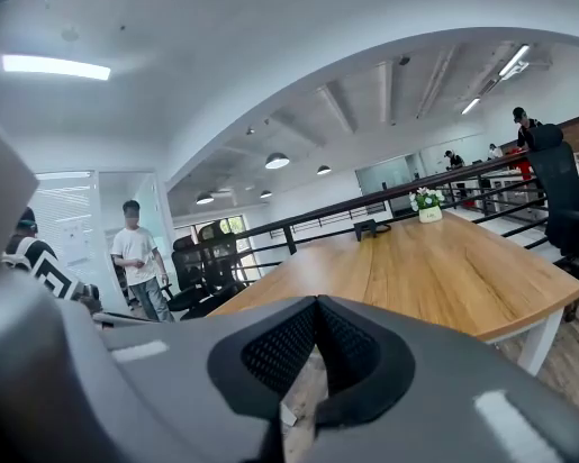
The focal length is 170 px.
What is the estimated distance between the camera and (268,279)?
2.606 feet

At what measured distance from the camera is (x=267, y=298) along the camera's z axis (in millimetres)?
602

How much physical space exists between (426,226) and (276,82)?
173.6 centimetres

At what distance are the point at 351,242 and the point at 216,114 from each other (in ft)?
6.881

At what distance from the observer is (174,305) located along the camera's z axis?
1859 mm

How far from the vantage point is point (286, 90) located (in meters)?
1.279

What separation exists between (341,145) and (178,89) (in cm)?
543.2

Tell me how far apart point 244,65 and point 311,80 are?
95.3 centimetres

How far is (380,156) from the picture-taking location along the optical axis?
17.284ft

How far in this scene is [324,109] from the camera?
3.734 meters

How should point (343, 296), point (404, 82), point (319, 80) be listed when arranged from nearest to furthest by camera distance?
point (343, 296), point (319, 80), point (404, 82)

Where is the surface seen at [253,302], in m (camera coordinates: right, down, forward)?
(-0.130, 0.252, 0.594)

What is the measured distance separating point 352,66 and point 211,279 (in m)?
2.396

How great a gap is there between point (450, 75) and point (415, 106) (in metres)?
1.570

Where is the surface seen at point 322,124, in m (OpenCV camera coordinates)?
(0.908, -3.241, 4.480)

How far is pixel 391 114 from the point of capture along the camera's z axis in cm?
395.9

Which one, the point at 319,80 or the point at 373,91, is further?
the point at 373,91

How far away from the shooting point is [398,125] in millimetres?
4535

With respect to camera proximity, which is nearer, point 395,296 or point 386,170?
point 395,296

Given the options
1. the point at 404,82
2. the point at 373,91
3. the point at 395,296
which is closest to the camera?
the point at 395,296

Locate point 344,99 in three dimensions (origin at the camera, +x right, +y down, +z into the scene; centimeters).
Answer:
(128.8, -331.2, 337.9)

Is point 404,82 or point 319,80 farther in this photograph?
point 404,82

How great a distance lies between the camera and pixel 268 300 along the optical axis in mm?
579
